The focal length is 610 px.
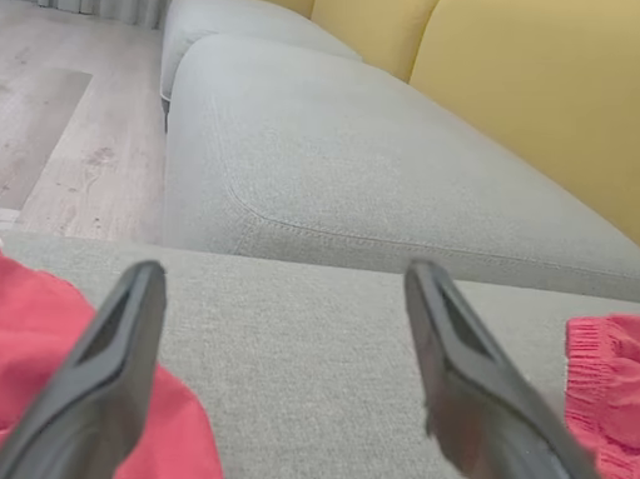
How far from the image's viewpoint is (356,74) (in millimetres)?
1282

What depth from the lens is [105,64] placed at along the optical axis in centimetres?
232.9

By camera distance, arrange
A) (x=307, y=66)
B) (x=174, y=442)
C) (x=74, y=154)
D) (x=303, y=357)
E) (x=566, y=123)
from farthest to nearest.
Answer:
1. (x=74, y=154)
2. (x=307, y=66)
3. (x=566, y=123)
4. (x=303, y=357)
5. (x=174, y=442)

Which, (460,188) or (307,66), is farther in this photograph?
(307,66)

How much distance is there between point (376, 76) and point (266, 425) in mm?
1182

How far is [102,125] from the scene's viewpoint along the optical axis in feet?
5.53

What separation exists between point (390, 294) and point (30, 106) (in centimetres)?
157.8

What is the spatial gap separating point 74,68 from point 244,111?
160.5 cm

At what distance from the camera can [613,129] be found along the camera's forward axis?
938 mm

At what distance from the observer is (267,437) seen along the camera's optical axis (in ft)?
0.81

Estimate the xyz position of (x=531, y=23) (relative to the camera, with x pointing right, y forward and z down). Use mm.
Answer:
(404, 1191, -416)

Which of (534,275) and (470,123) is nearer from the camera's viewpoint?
(534,275)

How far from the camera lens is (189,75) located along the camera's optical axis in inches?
47.28

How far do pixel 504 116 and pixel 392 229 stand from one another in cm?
68.8

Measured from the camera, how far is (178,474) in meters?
0.19

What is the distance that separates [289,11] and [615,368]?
240.3 cm

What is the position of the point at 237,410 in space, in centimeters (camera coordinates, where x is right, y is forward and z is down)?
(-3.5, 25.6, 7.2)

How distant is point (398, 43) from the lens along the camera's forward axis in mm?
1714

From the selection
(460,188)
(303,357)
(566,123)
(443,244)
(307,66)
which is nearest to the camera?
(303,357)

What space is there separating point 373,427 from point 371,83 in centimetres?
104.3

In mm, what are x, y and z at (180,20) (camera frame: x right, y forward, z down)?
(-430, 1860, -679)

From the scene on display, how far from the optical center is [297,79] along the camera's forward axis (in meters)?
1.05
